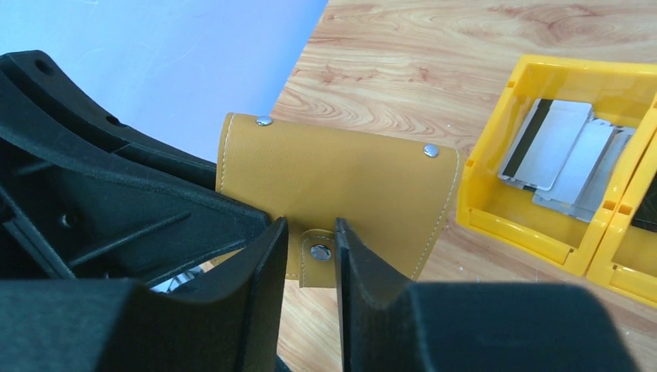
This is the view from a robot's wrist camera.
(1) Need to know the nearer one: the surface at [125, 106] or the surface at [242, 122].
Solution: the surface at [242, 122]
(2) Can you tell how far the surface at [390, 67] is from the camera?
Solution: 52.7 cm
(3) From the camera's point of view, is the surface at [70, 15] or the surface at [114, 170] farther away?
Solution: the surface at [70, 15]
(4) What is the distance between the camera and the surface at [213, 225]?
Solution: 14.3 cm
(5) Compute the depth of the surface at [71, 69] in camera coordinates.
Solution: 46.0 cm
